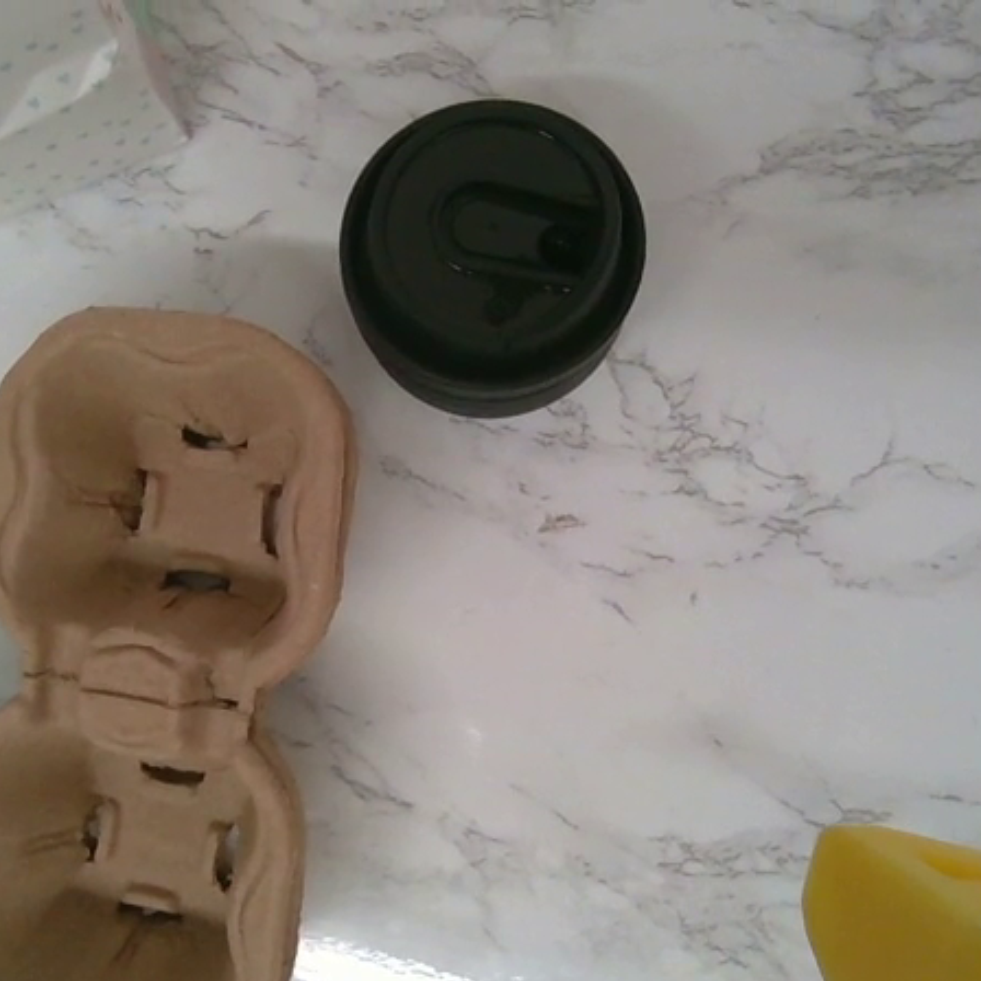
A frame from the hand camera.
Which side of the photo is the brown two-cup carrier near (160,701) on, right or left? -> left
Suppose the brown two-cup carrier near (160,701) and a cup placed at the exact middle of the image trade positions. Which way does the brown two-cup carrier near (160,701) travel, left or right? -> right
